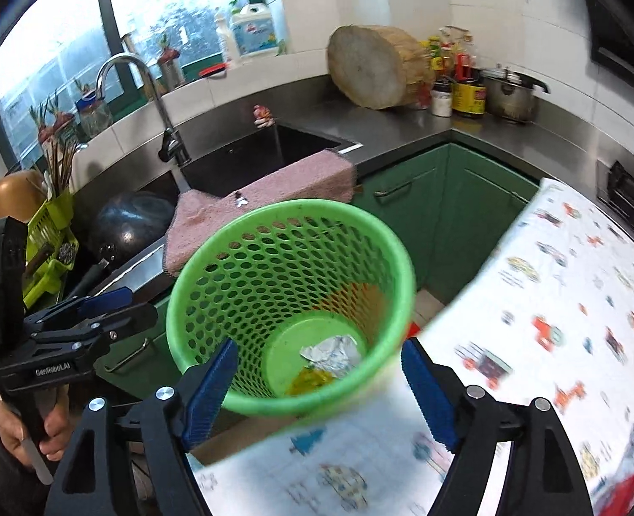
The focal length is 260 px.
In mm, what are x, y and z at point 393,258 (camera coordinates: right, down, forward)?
(79, 0, 262)

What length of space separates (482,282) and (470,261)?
634 millimetres

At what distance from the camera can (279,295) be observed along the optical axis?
0.45 m

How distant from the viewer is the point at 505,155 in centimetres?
48.3

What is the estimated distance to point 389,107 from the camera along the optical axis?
67.2 cm

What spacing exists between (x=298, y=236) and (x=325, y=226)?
47mm

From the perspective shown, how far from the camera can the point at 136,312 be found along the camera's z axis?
14.2 cm

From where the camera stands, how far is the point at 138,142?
0.60m

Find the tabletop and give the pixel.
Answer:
[542,324]

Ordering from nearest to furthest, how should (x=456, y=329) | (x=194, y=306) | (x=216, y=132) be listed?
(x=456, y=329), (x=194, y=306), (x=216, y=132)

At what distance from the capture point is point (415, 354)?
0.321ft

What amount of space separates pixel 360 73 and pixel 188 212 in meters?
0.67

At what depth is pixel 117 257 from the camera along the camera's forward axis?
1.361 feet

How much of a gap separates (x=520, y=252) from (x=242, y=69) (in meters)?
0.89

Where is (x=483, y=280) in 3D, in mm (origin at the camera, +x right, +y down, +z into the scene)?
(177, 22, 236)

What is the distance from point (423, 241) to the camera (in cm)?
81.6

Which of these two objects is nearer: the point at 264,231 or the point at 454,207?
the point at 264,231

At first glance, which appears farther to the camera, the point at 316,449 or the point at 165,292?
the point at 165,292
